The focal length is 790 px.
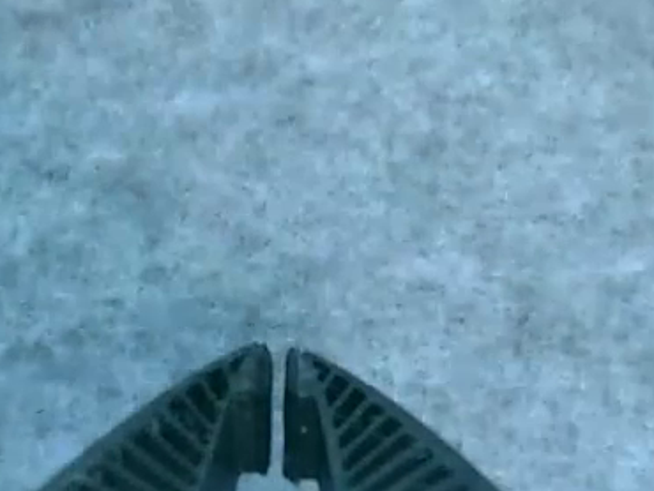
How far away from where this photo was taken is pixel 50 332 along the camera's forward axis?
14.0 centimetres

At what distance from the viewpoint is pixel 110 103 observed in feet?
0.478

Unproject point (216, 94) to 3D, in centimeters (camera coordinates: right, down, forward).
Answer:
(-2.0, -2.8, 14.5)

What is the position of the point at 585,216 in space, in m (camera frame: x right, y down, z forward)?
(0.045, -0.005, 0.140)

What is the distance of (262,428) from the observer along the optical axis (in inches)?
4.71

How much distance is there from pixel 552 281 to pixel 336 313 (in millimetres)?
38

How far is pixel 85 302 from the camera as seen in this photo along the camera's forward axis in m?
0.140

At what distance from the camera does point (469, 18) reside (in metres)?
0.146

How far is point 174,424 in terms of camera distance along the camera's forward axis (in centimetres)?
11.0

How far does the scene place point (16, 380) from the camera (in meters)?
0.138

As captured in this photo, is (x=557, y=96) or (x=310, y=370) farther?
(x=557, y=96)

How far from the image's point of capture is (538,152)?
14.2 centimetres

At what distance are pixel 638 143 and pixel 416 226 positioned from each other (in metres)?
0.042

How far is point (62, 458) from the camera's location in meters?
0.136

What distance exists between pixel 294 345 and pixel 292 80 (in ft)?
0.158

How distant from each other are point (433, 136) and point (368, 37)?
22 millimetres

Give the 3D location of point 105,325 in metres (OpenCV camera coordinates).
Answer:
(-0.039, 0.014, 0.139)

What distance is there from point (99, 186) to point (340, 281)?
0.047 m

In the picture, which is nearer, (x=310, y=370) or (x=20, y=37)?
(x=310, y=370)

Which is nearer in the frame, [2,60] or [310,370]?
[310,370]

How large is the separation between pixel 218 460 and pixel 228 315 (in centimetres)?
3.5
